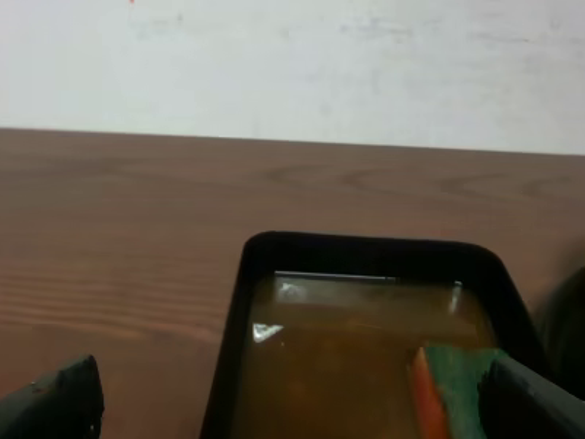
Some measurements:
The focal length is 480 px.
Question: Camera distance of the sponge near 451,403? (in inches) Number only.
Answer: 9.7

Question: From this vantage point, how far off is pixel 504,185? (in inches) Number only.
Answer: 20.6

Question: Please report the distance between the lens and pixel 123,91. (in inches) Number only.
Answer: 22.6

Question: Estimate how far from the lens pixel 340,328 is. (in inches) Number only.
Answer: 13.0

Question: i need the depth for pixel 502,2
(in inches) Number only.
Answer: 20.3

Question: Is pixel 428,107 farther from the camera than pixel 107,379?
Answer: Yep

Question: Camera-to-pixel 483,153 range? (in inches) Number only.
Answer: 23.5

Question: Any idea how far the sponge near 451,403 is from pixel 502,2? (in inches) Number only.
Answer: 17.9

